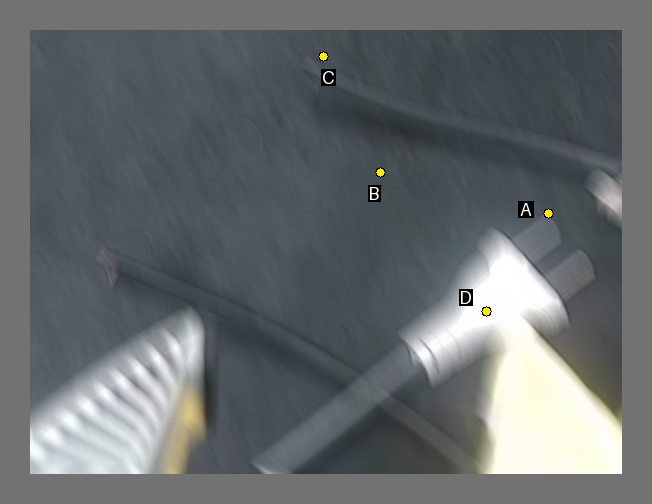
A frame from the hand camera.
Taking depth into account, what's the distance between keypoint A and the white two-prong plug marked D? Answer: about 38 mm
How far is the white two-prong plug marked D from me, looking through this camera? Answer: about 182 mm
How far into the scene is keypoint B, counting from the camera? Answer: about 201 mm
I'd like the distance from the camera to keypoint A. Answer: about 200 mm
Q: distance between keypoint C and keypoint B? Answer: about 42 mm
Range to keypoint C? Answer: about 211 mm
